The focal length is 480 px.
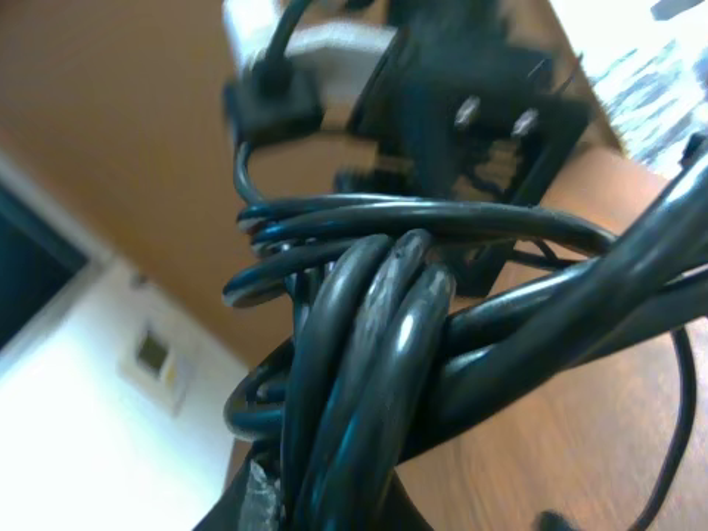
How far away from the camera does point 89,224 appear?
890 millimetres

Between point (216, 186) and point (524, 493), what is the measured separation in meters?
0.682

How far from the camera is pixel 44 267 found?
80.2cm

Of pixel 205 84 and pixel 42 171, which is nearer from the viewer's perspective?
pixel 205 84

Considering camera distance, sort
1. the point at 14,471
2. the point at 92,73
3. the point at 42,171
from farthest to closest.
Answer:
the point at 42,171, the point at 92,73, the point at 14,471

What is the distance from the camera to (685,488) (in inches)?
14.98

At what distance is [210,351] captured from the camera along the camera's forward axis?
976mm

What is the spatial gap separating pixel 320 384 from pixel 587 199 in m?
0.756

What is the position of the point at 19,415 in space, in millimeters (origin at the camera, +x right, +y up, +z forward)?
(-417, -187, 571)

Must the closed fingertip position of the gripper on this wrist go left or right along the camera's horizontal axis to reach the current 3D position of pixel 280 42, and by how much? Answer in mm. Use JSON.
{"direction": "left", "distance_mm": 24}

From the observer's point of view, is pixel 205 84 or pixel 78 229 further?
pixel 78 229

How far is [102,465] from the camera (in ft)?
2.044

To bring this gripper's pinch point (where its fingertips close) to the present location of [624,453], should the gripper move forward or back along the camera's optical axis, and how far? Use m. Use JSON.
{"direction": "forward", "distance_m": 0.333}

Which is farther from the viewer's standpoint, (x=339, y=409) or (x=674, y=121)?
(x=674, y=121)

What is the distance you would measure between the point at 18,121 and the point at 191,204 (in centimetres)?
32.0

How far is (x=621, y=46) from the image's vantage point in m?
2.048

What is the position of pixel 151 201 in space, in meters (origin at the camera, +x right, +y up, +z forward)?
(-0.378, 0.119, 0.872)

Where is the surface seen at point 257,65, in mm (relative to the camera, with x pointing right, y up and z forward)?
(-40, 82, 193)

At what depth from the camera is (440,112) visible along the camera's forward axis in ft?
0.535

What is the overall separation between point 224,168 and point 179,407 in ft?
1.397

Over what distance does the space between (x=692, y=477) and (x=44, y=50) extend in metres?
0.987

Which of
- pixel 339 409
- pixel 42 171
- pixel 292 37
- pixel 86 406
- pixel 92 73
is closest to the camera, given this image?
pixel 339 409

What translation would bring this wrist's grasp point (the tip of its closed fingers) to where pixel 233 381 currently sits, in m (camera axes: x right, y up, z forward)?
(-0.244, -0.206, 0.887)

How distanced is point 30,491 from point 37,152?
1.902ft

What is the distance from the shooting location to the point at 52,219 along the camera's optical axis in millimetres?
869

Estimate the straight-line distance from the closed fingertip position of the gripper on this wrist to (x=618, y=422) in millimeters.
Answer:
448

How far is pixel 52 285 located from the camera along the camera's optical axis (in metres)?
0.790
